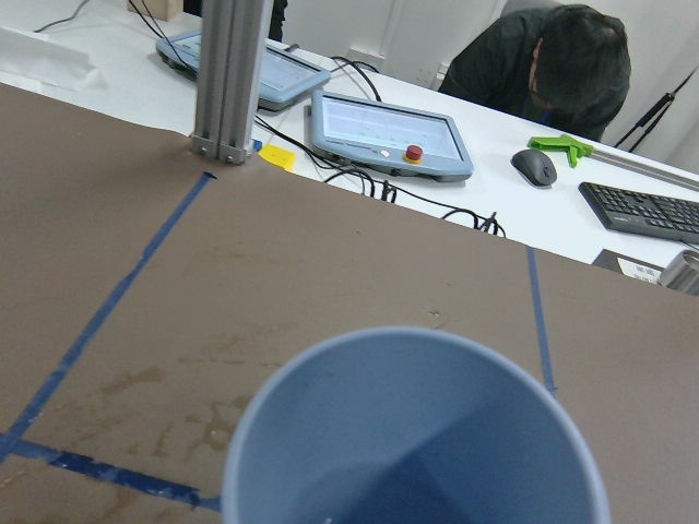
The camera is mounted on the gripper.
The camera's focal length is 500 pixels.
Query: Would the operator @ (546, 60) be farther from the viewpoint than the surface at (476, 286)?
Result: Yes.
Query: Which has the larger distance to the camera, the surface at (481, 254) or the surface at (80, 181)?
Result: surface at (481, 254)
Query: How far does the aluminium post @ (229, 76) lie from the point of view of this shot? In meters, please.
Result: 0.531
